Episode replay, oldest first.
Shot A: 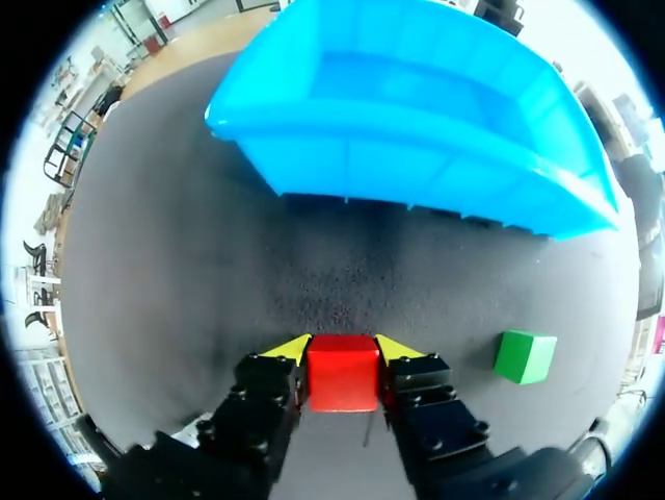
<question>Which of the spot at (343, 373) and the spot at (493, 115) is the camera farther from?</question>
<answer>The spot at (493, 115)</answer>
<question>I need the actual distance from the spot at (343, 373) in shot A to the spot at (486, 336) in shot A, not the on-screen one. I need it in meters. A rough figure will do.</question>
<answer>Roughly 0.09m</answer>
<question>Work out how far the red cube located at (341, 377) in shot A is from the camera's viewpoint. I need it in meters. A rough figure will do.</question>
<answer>Roughly 0.08m</answer>
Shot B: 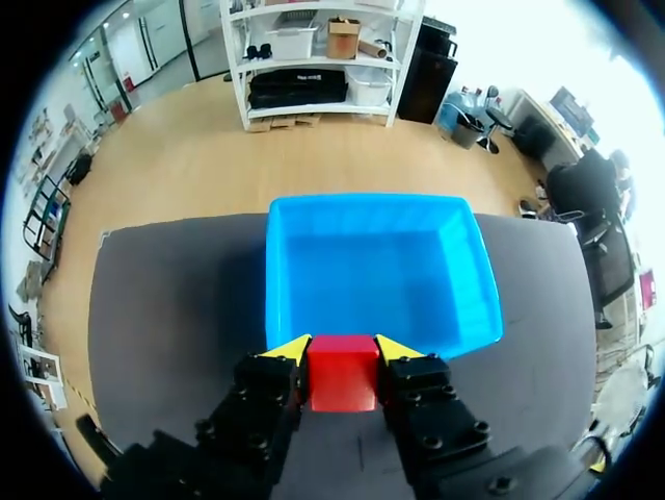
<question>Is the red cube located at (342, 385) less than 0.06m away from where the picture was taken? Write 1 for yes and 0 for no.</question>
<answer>0</answer>
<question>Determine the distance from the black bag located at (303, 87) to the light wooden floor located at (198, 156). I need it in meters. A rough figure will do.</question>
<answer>Roughly 0.87m</answer>
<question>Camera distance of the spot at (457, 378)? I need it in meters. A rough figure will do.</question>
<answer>Roughly 0.22m</answer>
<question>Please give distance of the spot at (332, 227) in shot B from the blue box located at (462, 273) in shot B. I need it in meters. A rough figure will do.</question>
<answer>Roughly 0.17m</answer>
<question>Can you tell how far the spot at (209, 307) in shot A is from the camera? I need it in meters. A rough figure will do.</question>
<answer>Roughly 0.10m</answer>
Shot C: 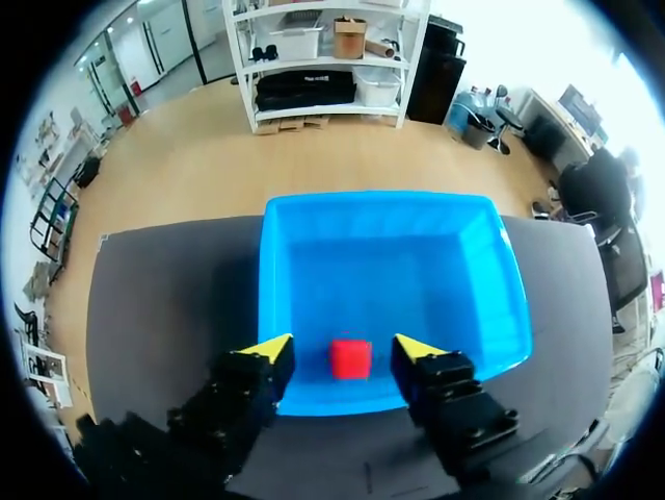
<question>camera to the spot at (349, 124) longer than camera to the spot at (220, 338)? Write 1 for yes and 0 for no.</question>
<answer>1</answer>
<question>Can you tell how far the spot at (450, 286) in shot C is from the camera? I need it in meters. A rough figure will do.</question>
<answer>Roughly 0.22m</answer>
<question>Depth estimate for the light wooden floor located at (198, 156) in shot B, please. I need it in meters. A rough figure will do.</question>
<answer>Roughly 1.20m</answer>
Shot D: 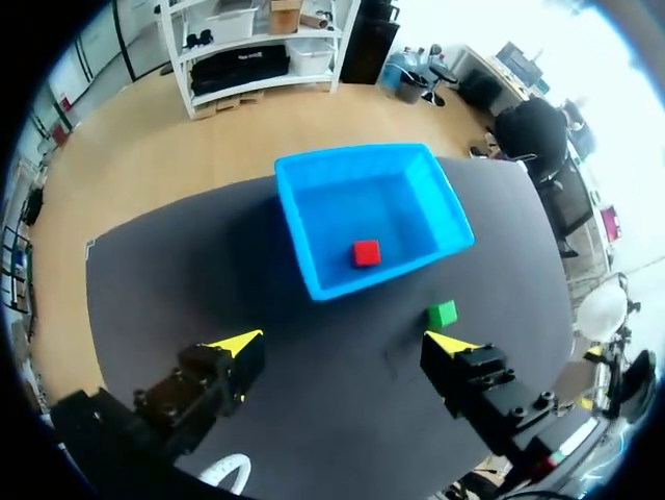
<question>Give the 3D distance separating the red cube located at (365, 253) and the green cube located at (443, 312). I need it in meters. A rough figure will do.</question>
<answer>Roughly 0.14m</answer>
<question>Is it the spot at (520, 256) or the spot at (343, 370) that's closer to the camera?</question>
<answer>The spot at (343, 370)</answer>
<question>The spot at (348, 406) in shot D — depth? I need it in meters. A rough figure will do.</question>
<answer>Roughly 0.24m</answer>
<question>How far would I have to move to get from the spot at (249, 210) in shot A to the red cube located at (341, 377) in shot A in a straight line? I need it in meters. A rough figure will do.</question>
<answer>Roughly 0.10m</answer>
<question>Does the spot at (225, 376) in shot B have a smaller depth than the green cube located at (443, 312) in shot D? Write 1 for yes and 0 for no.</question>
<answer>1</answer>
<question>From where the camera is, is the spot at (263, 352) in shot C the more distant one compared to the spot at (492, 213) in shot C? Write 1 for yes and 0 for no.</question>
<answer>0</answer>
